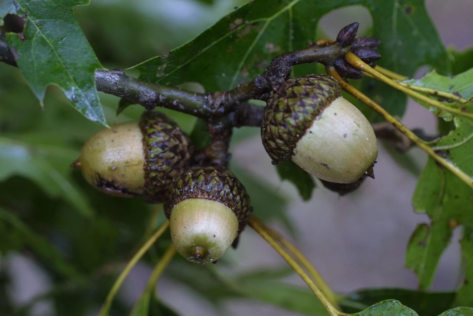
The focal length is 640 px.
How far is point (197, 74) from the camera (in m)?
0.141
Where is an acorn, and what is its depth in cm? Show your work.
Pixel: (136, 157)
Endpoints: (74, 167), (191, 145)
Span in pixels = sqrt((191 - 74)^2 + (167 - 145)^2) = 119 px
Real span: about 2.5 cm
Depth = focal length * real span / span in pixels = 640 * 2.5 / 119 = 13.4 cm
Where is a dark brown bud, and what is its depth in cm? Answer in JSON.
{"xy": [366, 54], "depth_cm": 12.6}
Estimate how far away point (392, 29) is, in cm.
15.6
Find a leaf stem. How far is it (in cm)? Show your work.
Pixel: (304, 264)
Endpoints: (260, 221), (336, 306)
Span in pixels = sqrt((336 - 260)^2 + (306 - 221)^2) = 114 px
Real span: about 2.6 cm
Depth = focal length * real span / span in pixels = 640 * 2.6 / 114 = 14.6 cm
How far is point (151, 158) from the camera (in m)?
0.133
